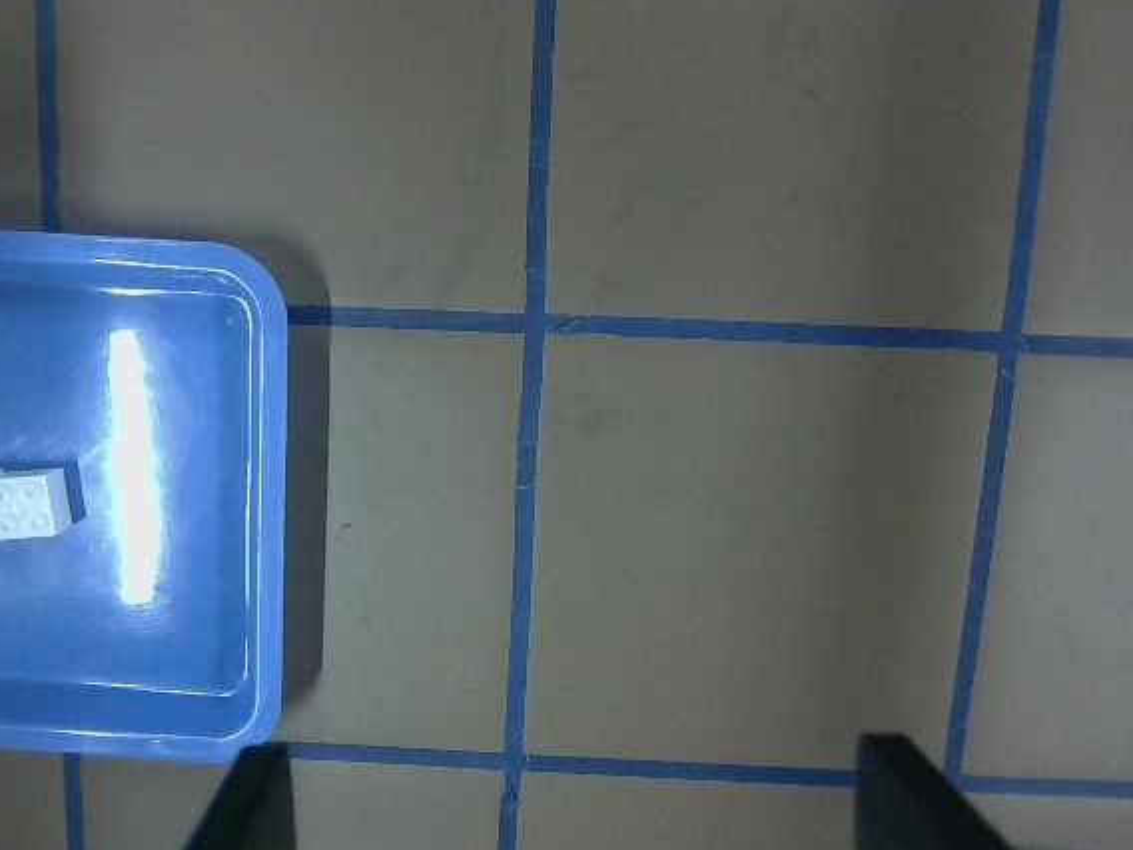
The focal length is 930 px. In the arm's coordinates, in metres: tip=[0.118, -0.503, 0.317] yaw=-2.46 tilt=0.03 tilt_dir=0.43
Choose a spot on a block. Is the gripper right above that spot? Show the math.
Block: at (26, 499)
Where the gripper would land: (540, 471)
Offset right in the image ≈ -0.262 m
Offset up in the image ≈ -0.005 m
Image right, in the arm's axes = (cos(yaw), sin(yaw)) = (cos(-2.46), sin(-2.46)) = (-0.777, -0.630)
Image up, in the arm's axes = (-sin(yaw), cos(yaw)) = (0.630, -0.777)
Move = offset right × image right + offset up × image up = -0.262 × (-0.777, -0.630) + (-0.005) × (0.630, -0.777) = (0.200, 0.169) m
Target = tip + move = (0.118, -0.503) + (0.200, 0.169) = (0.318, -0.334) m
Length of the move = √(0.200² + 0.169²) = 0.262 m
Lined up (within 0.02 m)? 0.262 ≥ 0.02, so no
